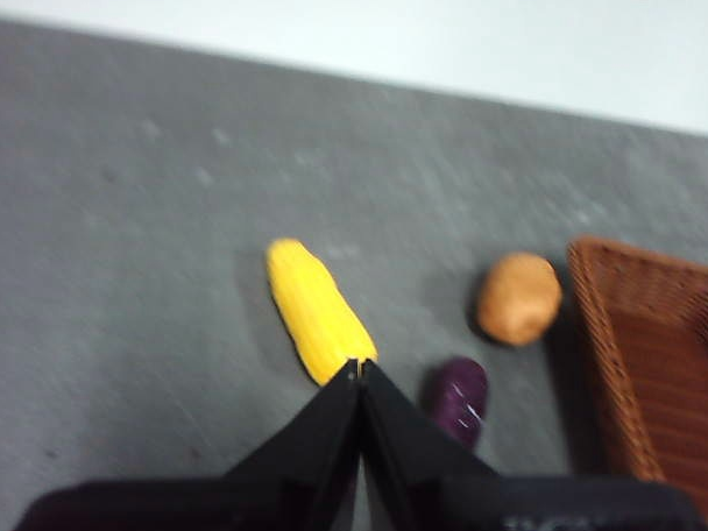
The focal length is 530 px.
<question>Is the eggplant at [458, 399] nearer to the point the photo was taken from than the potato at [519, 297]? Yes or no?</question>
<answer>Yes.</answer>
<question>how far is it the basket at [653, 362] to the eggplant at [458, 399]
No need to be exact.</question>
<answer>23 cm.</answer>
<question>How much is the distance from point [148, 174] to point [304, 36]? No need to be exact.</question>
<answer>31 cm.</answer>
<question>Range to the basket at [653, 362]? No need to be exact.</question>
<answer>45 cm.</answer>
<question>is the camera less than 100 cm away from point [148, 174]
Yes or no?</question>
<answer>Yes.</answer>
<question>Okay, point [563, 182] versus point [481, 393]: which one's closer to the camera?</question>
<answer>Point [481, 393].</answer>
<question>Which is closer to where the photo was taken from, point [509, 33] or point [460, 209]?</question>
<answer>Point [460, 209].</answer>
